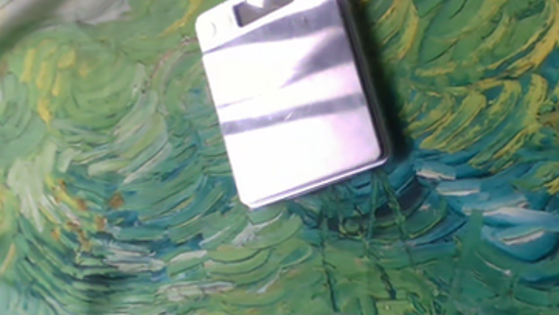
* **measured depth of the surface at (90, 155):** 52.1 centimeters.
* **measured depth of the surface at (148, 103):** 48.9 centimeters.
* **measured depth of the surface at (477, 90):** 35.9 centimeters.
